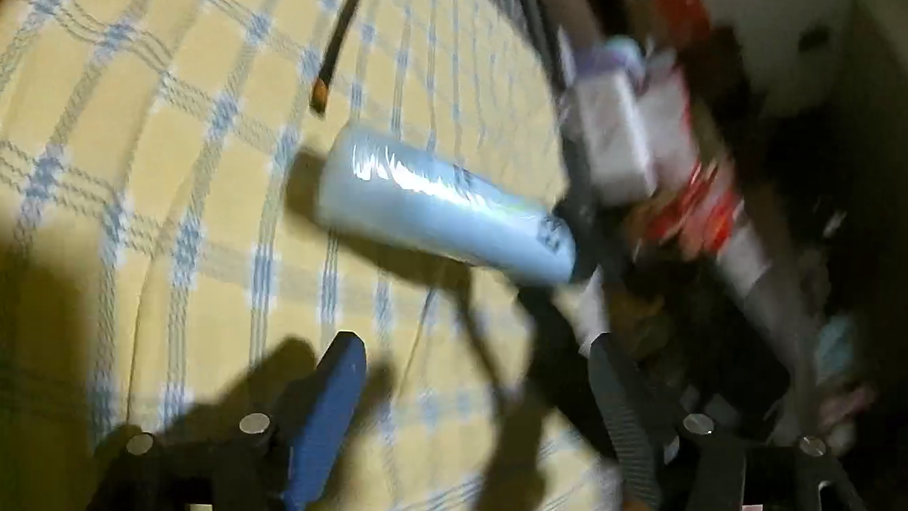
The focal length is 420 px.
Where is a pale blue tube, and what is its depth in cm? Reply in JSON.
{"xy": [383, 189], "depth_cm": 13.1}
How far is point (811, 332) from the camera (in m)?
1.673
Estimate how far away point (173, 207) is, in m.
0.097
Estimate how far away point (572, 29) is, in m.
1.251
